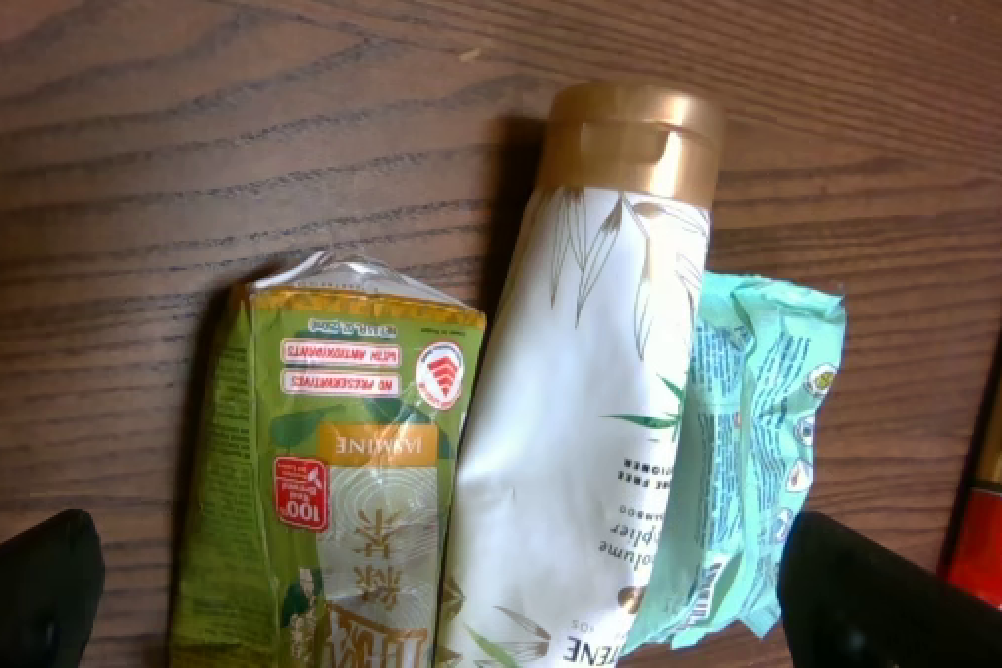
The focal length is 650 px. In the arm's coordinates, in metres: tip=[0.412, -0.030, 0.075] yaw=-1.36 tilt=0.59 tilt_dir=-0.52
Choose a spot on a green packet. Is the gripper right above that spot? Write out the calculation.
Green packet: pixel (338, 498)
Where the gripper would land: (345, 479)
Offset right in the picture ≈ -0.002 m
Offset up in the picture ≈ -0.004 m
Picture right, in the arm's axes = (cos(yaw), sin(yaw)) = (cos(-1.36), sin(-1.36)) = (0.209, -0.978)
Picture up, in the arm's axes = (-sin(yaw), cos(yaw)) = (0.978, 0.209)
Move = offset right * picture right + offset up * picture up = -0.002 * (0.209, -0.978) + (-0.004) * (0.978, 0.209) = (-0.004, 0.001) m
Goal = tip + move = (0.412, -0.030) + (-0.004, 0.001) = (0.408, -0.029) m
Length of the move = sqrt((-0.004)^2 + 0.001^2) = 0.004 m
Lined up (within 0.02 m)? 0.004 < 0.02, so yes
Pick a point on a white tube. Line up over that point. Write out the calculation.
White tube: pixel (587, 398)
Where the gripper would land: (345, 479)
Offset right in the picture ≈ 0.064 m
Offset up in the picture ≈ 0.013 m
Picture right, in the arm's axes = (cos(yaw), sin(yaw)) = (cos(-1.36), sin(-1.36)) = (0.209, -0.978)
Picture up, in the arm's axes = (-sin(yaw), cos(yaw)) = (0.978, 0.209)
Move = offset right * picture right + offset up * picture up = 0.064 * (0.209, -0.978) + 0.013 * (0.978, 0.209) = (0.026, -0.060) m
Goal = tip + move = (0.412, -0.030) + (0.026, -0.060) = (0.438, -0.090) m
Length of the move = sqrt(0.026^2 + (-0.060)^2) = 0.065 m
Lined up before the move (within 0.02 m)? 0.065 >= 0.02, so no
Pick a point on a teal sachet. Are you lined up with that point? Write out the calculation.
Teal sachet: pixel (756, 458)
Where the gripper would land: (345, 479)
Offset right in the picture ≈ 0.142 m
Offset up in the picture ≈ -0.013 m (measured parallel to the ground, though from here the point appears above the landing spot)
Picture right, in the arm's axes = (cos(yaw), sin(yaw)) = (cos(-1.36), sin(-1.36)) = (0.209, -0.978)
Picture up, in the arm's axes = (-sin(yaw), cos(yaw)) = (0.978, 0.209)
Move = offset right * picture right + offset up * picture up = 0.142 * (0.209, -0.978) + (-0.013) * (0.978, 0.209) = (0.017, -0.142) m
Goal = tip + move = (0.412, -0.030) + (0.017, -0.142) = (0.429, -0.172) m
Length of the move = sqrt(0.017^2 + (-0.142)^2) = 0.143 m
Lined up (within 0.02 m)? 0.143 >= 0.02, so no
